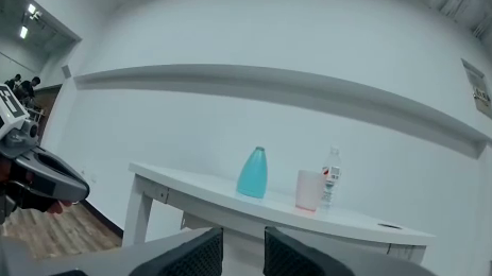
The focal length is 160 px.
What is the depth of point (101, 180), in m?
1.29
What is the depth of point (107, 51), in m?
1.57
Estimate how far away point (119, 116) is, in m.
1.42
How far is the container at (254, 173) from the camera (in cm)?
44.8
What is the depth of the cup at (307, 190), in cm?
41.5
